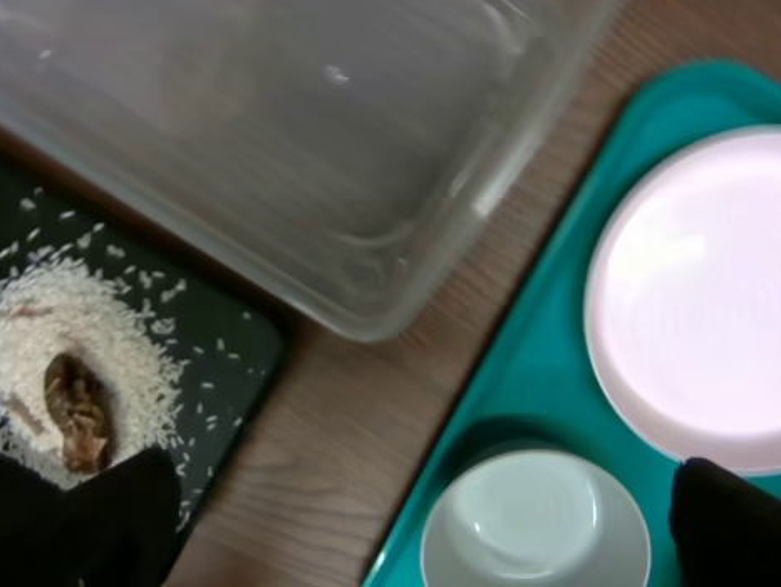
required end effector move to reach the small white cup at (x=535, y=522): Right: 65 millimeters, down: 198 millimeters, forward: 160 millimeters
the white plate at (x=763, y=290) forward distance from tips along the tool axis: 200 millimeters
lateral correction for the white plate at (x=763, y=290): Right
